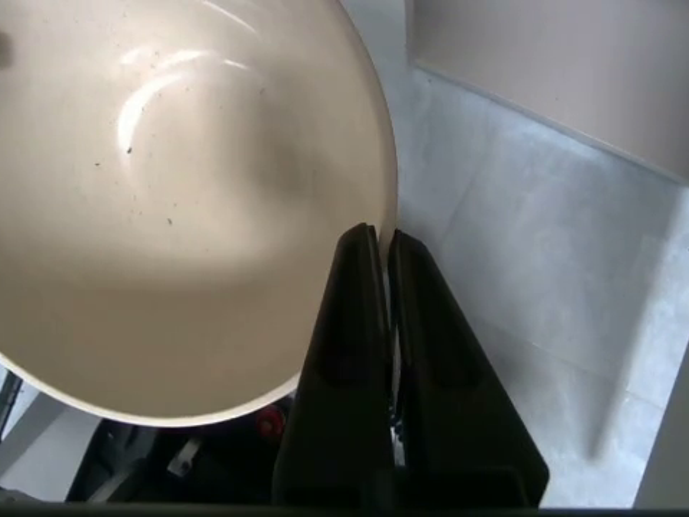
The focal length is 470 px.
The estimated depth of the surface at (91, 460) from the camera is 20.2 inches.
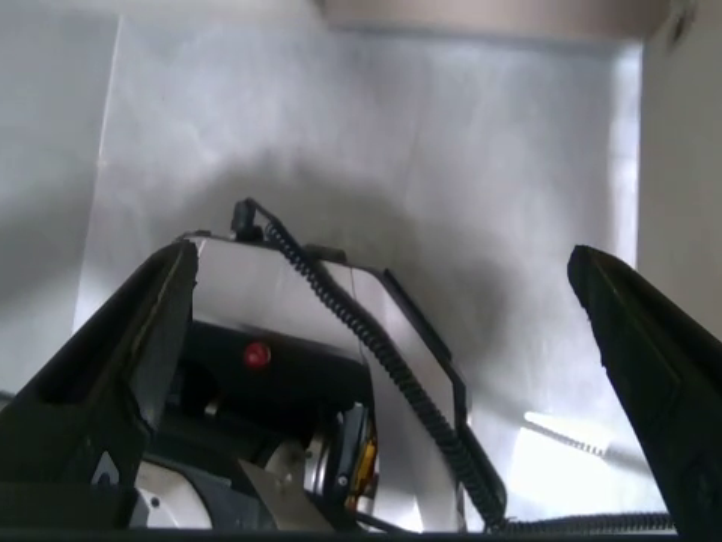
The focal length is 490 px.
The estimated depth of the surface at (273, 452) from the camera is 21.6 inches.
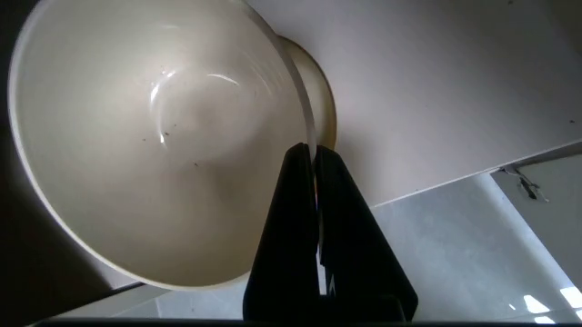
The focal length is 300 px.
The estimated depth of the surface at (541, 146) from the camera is 6.2 inches.
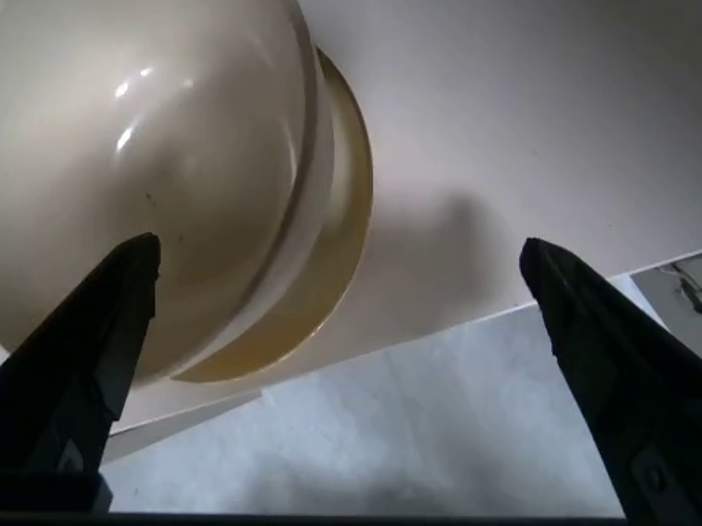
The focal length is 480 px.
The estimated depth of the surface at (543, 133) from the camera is 6.6 inches.
